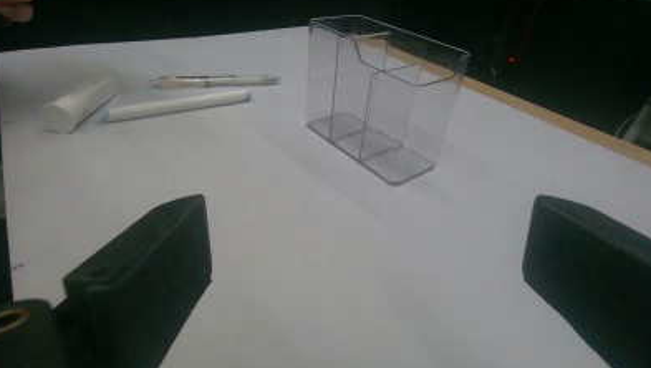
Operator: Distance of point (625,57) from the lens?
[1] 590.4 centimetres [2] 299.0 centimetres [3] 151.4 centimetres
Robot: 3
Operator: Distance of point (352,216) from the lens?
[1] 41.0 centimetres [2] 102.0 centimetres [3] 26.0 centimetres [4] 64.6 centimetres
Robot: 3
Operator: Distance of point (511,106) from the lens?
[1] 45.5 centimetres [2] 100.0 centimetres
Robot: 1
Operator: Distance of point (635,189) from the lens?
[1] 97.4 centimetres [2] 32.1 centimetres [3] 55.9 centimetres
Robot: 2
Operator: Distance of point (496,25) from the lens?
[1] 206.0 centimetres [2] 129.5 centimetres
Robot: 1
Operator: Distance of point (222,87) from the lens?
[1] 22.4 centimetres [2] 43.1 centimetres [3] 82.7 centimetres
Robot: 2
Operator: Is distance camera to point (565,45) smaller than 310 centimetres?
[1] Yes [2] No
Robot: 1
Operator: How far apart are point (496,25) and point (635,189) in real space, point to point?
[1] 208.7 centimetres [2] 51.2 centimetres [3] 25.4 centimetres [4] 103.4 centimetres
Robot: 1
